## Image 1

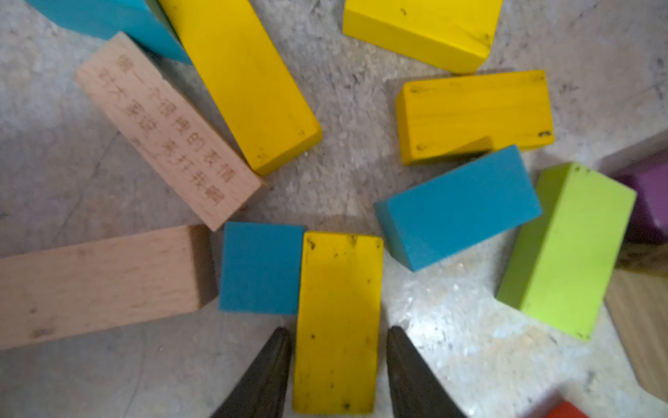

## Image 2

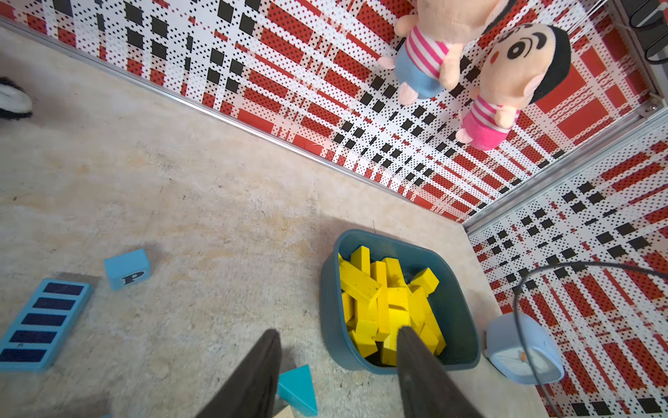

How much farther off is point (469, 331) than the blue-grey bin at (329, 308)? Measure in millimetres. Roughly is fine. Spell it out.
Eighty-four millimetres.
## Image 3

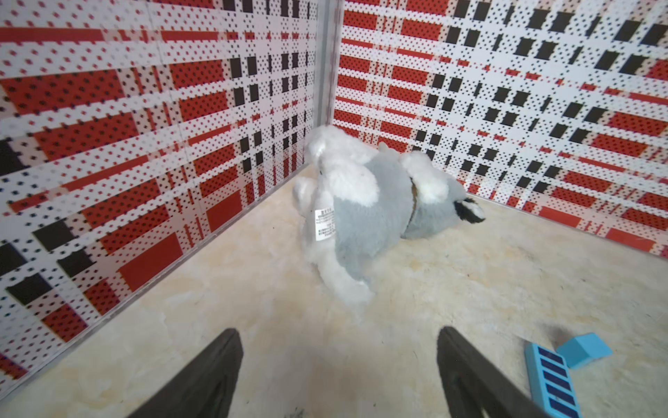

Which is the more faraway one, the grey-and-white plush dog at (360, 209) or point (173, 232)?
Point (173, 232).
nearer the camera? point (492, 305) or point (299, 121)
Point (492, 305).
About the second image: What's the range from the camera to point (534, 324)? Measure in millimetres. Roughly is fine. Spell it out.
Four hundred fourteen millimetres.
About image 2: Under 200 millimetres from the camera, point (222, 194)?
No.
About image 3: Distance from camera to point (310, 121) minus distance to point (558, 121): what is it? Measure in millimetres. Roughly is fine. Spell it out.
One hundred thirty-five millimetres.
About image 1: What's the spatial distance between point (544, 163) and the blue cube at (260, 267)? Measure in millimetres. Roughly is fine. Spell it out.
One hundred thirty-one millimetres.
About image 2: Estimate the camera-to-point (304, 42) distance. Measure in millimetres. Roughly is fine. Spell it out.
Three hundred eighty-one millimetres.
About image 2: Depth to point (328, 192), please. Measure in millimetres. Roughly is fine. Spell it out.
Four hundred fifty-eight millimetres.
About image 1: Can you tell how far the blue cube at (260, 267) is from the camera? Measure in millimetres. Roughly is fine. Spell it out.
Eighty-five millimetres.
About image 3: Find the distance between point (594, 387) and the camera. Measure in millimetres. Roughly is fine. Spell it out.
Two hundred twenty-two millimetres.
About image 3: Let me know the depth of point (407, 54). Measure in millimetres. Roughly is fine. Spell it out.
Four hundred thirty-nine millimetres.
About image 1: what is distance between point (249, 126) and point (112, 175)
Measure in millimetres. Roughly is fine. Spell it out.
Sixty-three millimetres.
